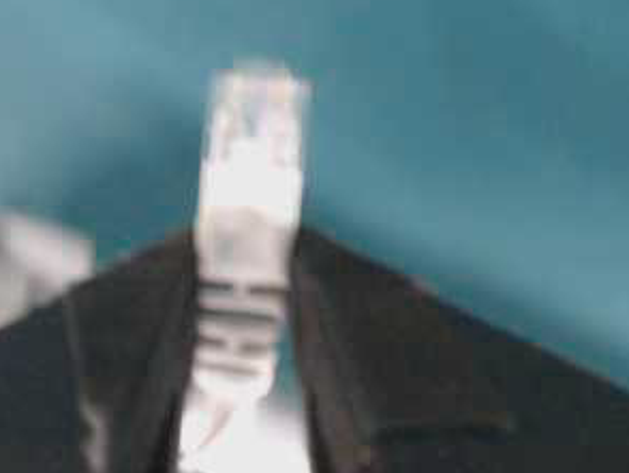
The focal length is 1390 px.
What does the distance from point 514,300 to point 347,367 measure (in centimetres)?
11.1

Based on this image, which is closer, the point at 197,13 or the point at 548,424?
the point at 548,424

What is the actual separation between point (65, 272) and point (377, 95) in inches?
2.33

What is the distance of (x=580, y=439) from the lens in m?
0.089

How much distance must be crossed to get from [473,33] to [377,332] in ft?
0.357

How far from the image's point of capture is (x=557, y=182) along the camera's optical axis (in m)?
0.210

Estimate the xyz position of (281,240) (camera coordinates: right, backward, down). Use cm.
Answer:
(-0.4, -15.3, 0.0)

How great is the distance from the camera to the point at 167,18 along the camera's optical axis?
211mm

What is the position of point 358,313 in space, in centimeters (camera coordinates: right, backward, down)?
(0.4, -11.6, 0.6)

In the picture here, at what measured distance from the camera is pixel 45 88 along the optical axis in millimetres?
212

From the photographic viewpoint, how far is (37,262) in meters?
0.175

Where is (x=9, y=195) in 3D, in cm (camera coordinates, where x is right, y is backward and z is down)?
(-4.7, -21.2, -0.6)

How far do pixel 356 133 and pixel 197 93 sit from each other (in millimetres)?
25

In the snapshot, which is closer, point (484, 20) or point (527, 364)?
point (527, 364)

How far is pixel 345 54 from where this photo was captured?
211 mm

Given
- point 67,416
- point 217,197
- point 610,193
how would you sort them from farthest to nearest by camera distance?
point 610,193 → point 217,197 → point 67,416

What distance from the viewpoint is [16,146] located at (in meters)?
0.212

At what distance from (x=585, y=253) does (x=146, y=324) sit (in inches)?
4.43

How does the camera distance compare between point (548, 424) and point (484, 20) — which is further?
point (484, 20)

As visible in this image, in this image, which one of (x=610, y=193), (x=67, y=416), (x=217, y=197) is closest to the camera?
(x=67, y=416)

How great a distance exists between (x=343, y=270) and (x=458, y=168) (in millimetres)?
83

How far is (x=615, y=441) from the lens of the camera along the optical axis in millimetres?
89

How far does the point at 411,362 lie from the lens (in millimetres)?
102
